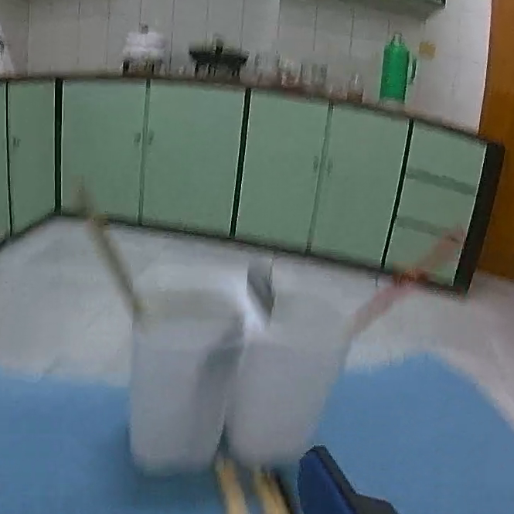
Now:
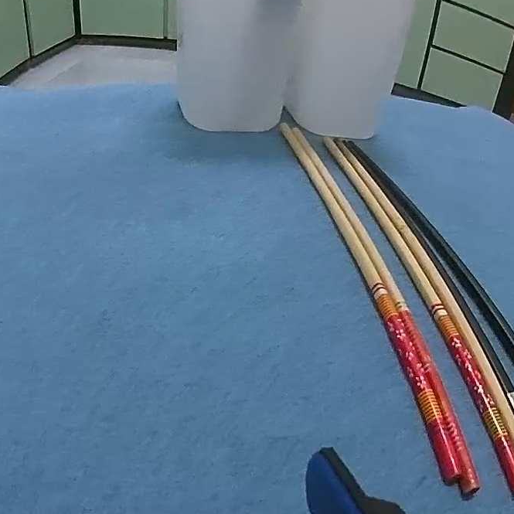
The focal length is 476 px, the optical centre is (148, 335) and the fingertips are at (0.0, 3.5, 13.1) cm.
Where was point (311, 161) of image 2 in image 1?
[235, 508]
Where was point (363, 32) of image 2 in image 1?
[290, 388]
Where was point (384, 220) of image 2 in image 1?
out of view
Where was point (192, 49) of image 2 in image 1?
[142, 409]
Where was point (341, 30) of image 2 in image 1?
[270, 388]
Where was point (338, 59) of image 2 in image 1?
[269, 404]
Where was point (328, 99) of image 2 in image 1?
[260, 434]
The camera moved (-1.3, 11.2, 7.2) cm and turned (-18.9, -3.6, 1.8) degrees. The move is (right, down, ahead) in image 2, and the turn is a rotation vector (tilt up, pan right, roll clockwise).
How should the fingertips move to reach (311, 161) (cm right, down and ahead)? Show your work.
Same point in image 1: (235, 508)
Lens distortion: too large to triangulate
Depth ≈ 24.6 cm
Right of the camera ≈ 9.2 cm
Down from the camera ≈ -9.8 cm
Offset = (right, down, depth) − fingertips = (9.2, -9.8, 24.6) − (0.0, 3.5, 13.1) = (9.2, -13.3, 11.5) cm
Between the fingers? no
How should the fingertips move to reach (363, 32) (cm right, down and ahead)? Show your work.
Same point in image 1: (290, 388)
Lens distortion: too large to triangulate
Depth ≈ 22.1 cm
Right of the camera ≈ 12.9 cm
Down from the camera ≈ -18.1 cm
Offset = (right, down, depth) − fingertips = (12.9, -18.1, 22.1) − (0.0, 3.5, 13.1) = (12.9, -21.6, 9.0) cm
Between the fingers? no
